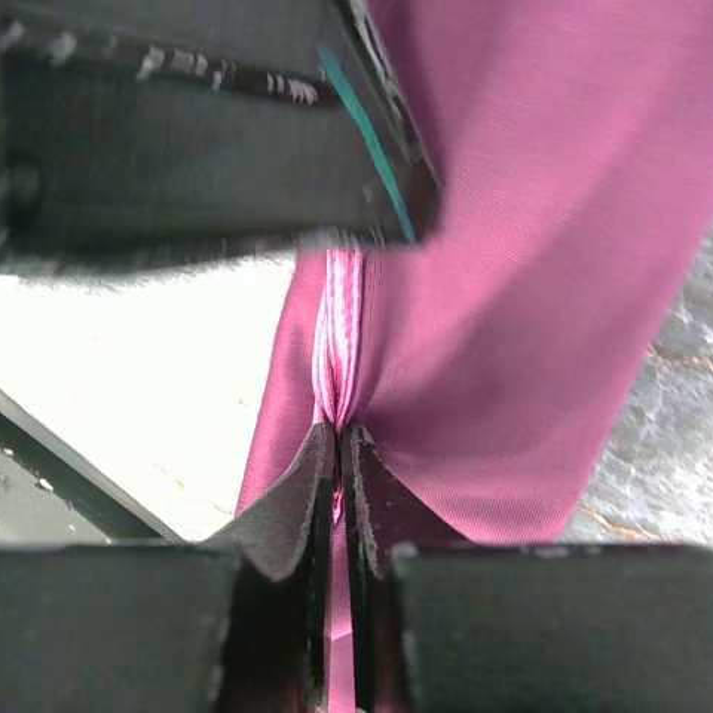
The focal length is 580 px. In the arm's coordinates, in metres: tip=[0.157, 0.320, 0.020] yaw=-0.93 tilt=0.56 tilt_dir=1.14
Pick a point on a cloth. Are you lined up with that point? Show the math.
Cloth: at (590, 125)
Where the gripper would land: (350, 423)
Gap right in the image ~ 0.049 m
Gap up in the image ~ 0.074 m
Image right, in the arm's axes = (cos(yaw), sin(yaw)) = (cos(-0.93), sin(-0.93)) = (0.598, -0.802)
Image up, in the arm's axes = (-sin(yaw), cos(yaw)) = (0.802, 0.598)
Move = gap right * image right + gap up * image up = 0.049 * (0.598, -0.802) + 0.074 * (0.802, 0.598) = (0.089, 0.005) m
Target = tip + move = (0.157, 0.320) + (0.089, 0.005) = (0.246, 0.325) m
Length of the move = sqrt(0.089**2 + 0.005**2) = 0.089 m
Lined up (within 0.02 m)? 0.089 >= 0.02, so no
